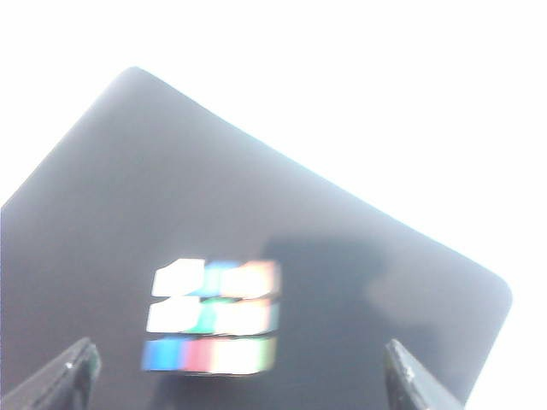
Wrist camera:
Left or right: which way must the jaws travel to line up with the cube at (214, 316)? left
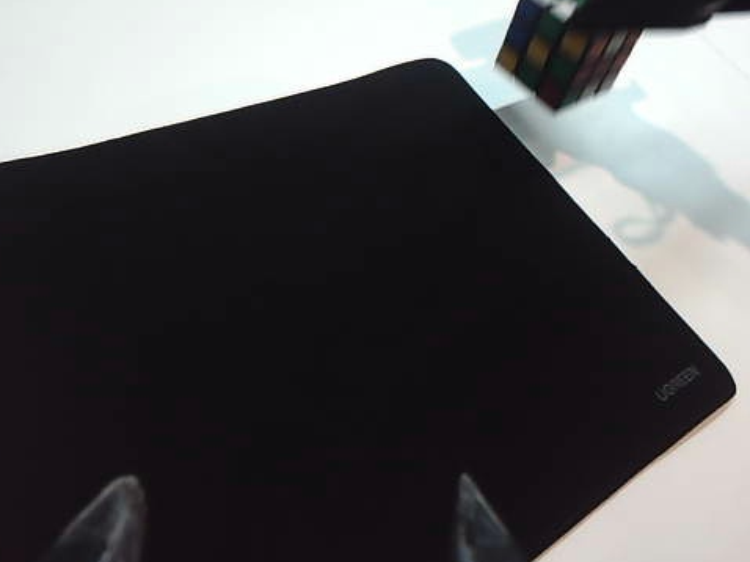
Left or right: which way must the jaws travel to line up with the cube? right
